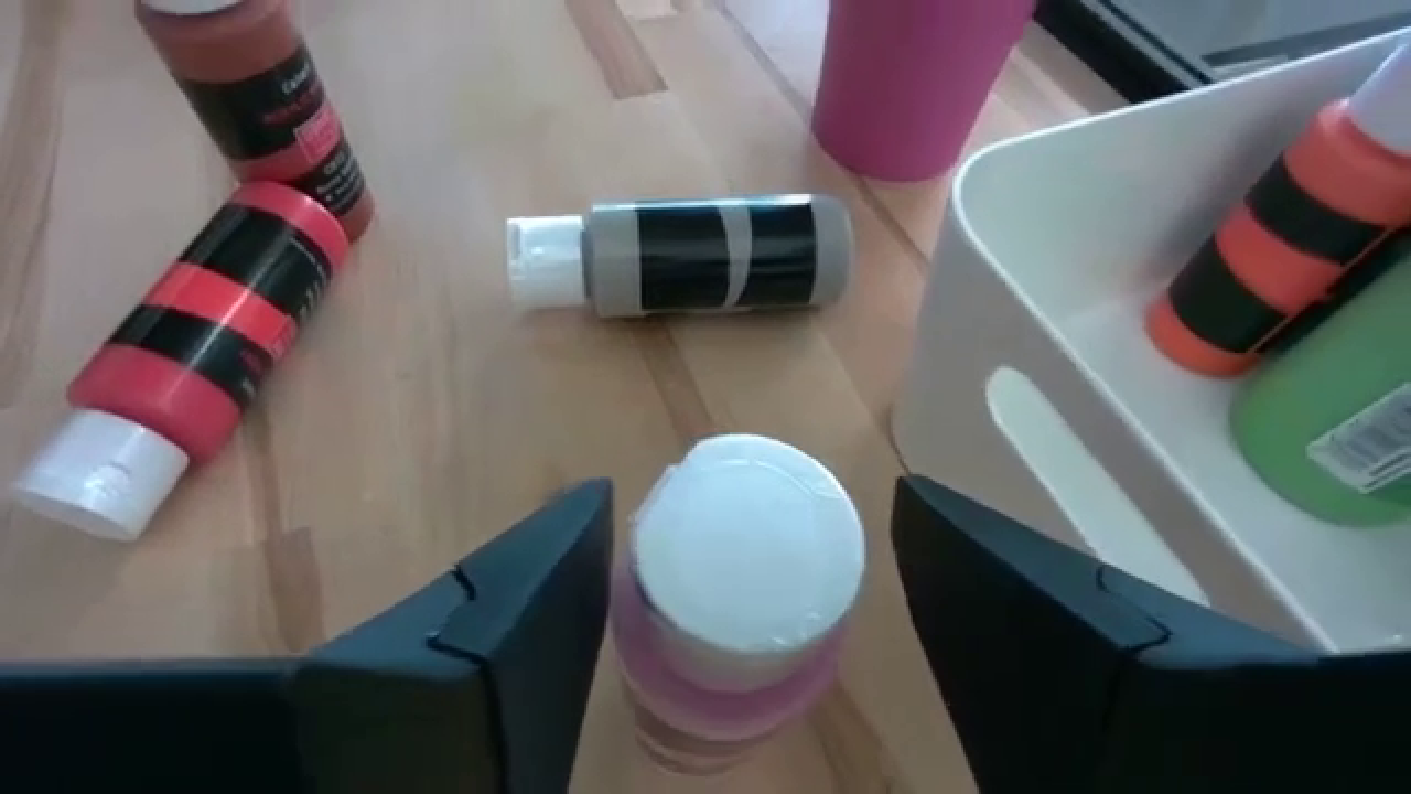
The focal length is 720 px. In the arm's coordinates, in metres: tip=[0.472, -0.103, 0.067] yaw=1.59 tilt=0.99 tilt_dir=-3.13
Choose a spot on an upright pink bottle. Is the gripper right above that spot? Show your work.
Upright pink bottle: at (733, 594)
Where the gripper would land: (770, 512)
Error right in the picture ~ -0.007 m
Error up in the picture ~ -0.019 m
Picture right, in the arm's axes = (cos(yaw), sin(yaw)) = (cos(1.59), sin(1.59)) = (-0.019, 1.000)
Picture up, in the arm's axes = (-sin(yaw), cos(yaw)) = (-1.000, -0.019)
Move = error right * picture right + error up * picture up = -0.007 * (-0.019, 1.000) + (-0.019) * (-1.000, -0.019) = (0.019, -0.007) m
Goal = tip + move = (0.472, -0.103) + (0.019, -0.007) = (0.491, -0.110) m
Length of the move = sqrt(0.019**2 + (-0.007)**2) = 0.02025 m
Lined up (within 0.02 m)? 0.02025 >= 0.02, so no
